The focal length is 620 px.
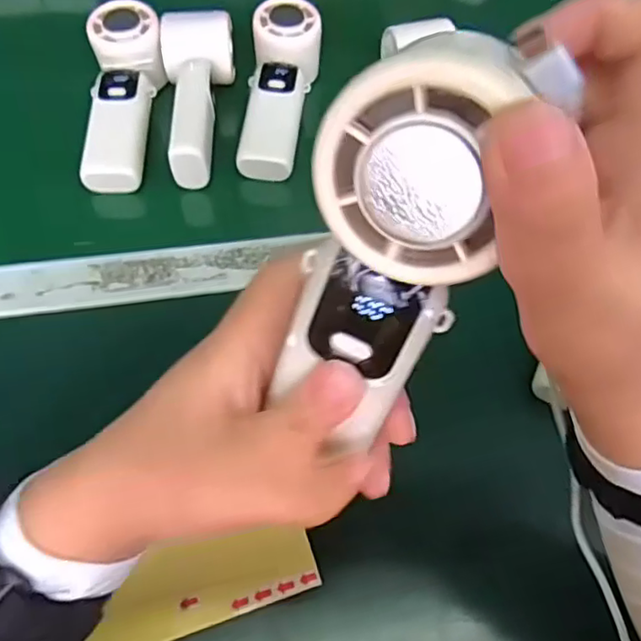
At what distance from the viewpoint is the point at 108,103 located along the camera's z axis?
47.4cm

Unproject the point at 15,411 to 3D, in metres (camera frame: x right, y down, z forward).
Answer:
(-0.250, 0.074, 0.520)

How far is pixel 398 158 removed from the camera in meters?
0.147

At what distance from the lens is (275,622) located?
0.315m

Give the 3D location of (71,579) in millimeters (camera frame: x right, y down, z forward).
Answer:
(-89, 92, 226)

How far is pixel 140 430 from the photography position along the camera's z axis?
8.48 inches

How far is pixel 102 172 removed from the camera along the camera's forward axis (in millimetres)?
455

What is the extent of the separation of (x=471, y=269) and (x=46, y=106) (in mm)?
773

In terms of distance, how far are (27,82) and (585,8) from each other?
772 millimetres

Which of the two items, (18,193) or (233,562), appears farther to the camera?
(18,193)

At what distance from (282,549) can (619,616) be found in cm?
16.1

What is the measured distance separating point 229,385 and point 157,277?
0.234 metres

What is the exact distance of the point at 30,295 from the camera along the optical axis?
1.352ft

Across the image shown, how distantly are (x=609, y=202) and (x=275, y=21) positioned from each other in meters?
0.426

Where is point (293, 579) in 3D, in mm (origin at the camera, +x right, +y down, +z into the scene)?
(-13, 134, 322)

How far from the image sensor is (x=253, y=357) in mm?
215

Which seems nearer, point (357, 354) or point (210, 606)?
point (357, 354)

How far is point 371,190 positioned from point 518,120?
40 mm

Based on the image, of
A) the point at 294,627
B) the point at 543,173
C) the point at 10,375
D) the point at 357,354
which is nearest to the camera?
the point at 543,173

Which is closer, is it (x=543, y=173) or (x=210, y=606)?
(x=543, y=173)

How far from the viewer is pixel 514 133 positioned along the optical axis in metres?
0.124

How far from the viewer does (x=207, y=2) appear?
0.913m

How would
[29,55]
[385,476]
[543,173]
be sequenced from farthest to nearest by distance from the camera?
[29,55], [385,476], [543,173]
